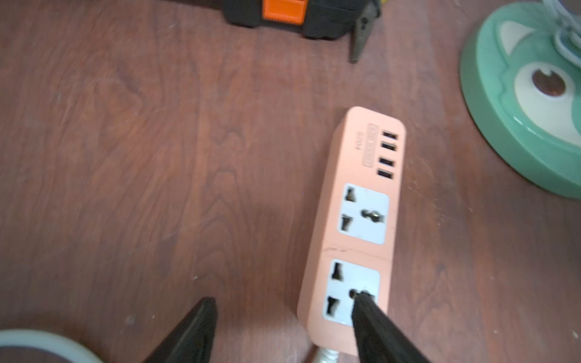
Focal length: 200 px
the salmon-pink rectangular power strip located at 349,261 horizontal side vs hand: right
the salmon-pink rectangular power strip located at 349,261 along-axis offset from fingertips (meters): 0.03
